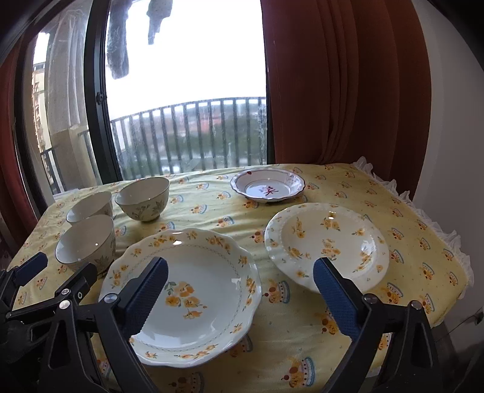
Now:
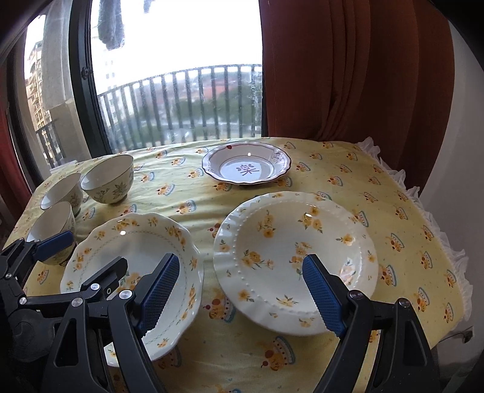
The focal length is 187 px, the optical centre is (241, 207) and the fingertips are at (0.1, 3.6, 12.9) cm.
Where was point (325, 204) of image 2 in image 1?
[338, 209]
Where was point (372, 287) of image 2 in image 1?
[386, 263]
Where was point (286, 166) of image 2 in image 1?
[301, 185]
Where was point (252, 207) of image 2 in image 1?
[286, 215]
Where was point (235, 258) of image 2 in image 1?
[285, 250]
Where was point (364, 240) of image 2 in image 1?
[373, 230]
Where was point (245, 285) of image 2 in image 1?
[298, 267]
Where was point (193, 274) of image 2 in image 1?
[244, 269]
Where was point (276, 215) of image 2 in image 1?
[303, 221]
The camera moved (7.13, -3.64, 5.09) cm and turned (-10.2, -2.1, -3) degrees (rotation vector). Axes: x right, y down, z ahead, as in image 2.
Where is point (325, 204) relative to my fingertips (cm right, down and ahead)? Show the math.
In image 1: (338, 209)
Lens distortion: too large to triangulate
Estimated depth ≈ 25.1 cm
Right of the camera ≈ 12.1 cm
Down from the camera ≈ -0.4 cm
Offset = (right, down, depth) − fingertips = (12.1, -0.4, 25.1) − (0.1, 3.6, 12.9) = (12.0, -4.0, 12.2) cm
Between the fingers? no
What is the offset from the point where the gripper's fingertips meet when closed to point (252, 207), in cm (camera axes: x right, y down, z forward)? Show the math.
In image 1: (286, 215)
Lens distortion: small
Without the rotation = (286, 215) rotated by (10.2, 2.1, 3) degrees = (294, 184)
Parallax in x = 294 − 252 = 42 px
Pixels from centre = 294 − 241 = 53 px
Depth = (focal length × move right − pixels from centre × move ahead) / parallax = (187 × 7.13 − 53 × 5.09) / 42 = (1333.31 − 269.77) / 42 = 1063.54 / 42 = 25.3 cm
Right of the camera = (x − centre x) × depth / focal length = (252 − 241) × 25.3 / 187 = 1.5 cm
Down from the camera = (y − centre y) × depth / focal length = (207 − 207) × 25.3 / 187 = 0.0 cm
Offset = (right, down, depth) − fingertips = (1.5, 0.0, 25.3) − (0.1, 3.6, 12.9) = (1.4, -3.6, 12.4) cm
Between the fingers? no
